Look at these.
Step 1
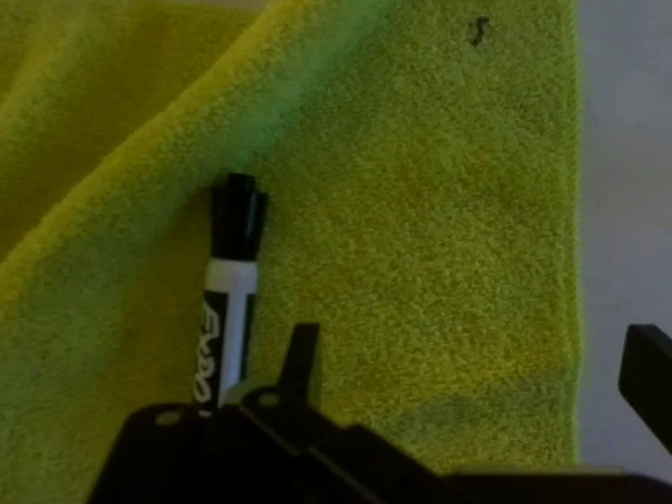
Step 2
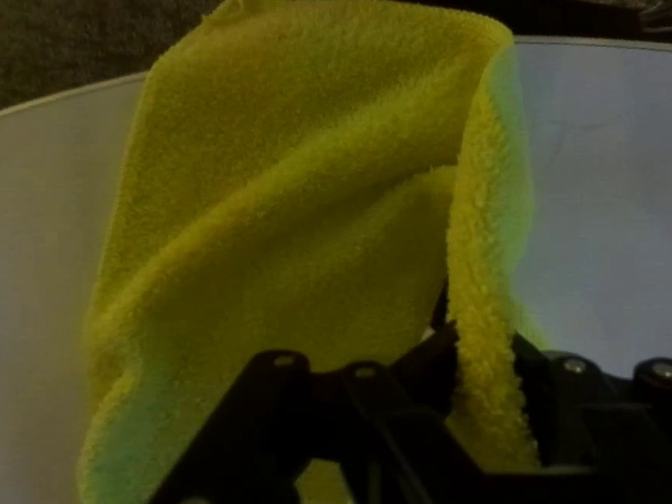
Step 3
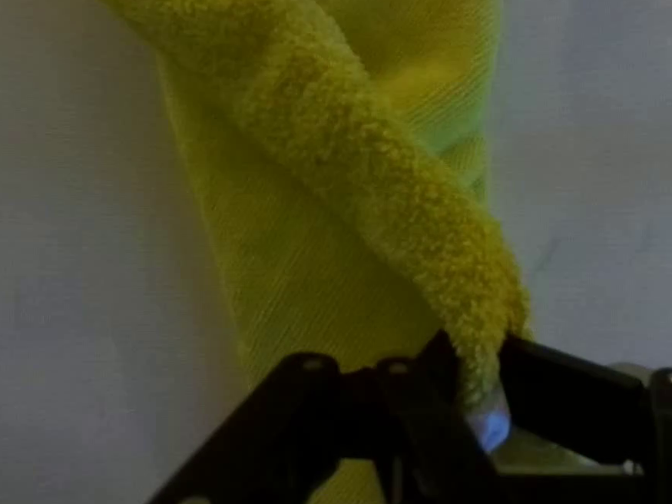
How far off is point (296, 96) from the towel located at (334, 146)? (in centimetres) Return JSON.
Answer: {"value_cm": 1.9}
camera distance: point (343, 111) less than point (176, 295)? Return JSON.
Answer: {"value": true}
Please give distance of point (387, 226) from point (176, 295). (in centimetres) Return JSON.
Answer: {"value_cm": 9.6}
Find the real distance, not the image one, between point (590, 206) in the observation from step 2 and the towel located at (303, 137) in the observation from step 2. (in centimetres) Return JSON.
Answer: {"value_cm": 10.9}
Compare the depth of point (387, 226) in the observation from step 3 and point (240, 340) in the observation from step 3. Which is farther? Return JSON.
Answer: {"value": "point (240, 340) in the observation from step 3"}
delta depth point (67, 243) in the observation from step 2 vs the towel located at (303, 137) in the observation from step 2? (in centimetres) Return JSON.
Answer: {"value_cm": 3.8}
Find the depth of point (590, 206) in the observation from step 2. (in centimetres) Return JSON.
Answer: {"value_cm": 20.5}
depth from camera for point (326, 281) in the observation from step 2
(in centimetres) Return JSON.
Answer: {"value_cm": 21.2}
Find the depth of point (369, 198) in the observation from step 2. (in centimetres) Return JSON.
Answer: {"value_cm": 20.1}
